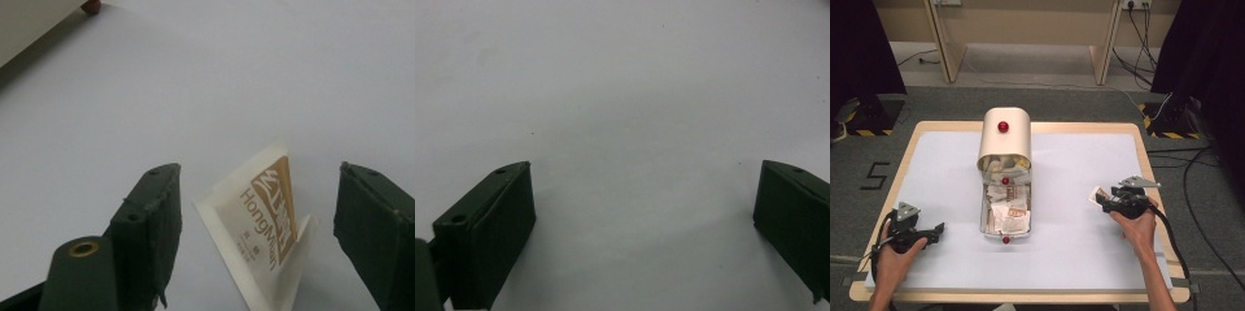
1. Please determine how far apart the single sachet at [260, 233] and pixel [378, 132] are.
My estimate is 9.0 cm.
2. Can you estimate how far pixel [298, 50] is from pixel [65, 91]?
15.5 cm
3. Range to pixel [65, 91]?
Maybe 22.2 cm.
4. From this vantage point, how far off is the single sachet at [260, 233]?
12.7 cm, roughly.
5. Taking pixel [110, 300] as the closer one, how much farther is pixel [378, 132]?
11.3 cm, approximately.
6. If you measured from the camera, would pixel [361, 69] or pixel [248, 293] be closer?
Pixel [248, 293], it seems.
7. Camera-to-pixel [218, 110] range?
It's roughly 19.1 cm from the lens.
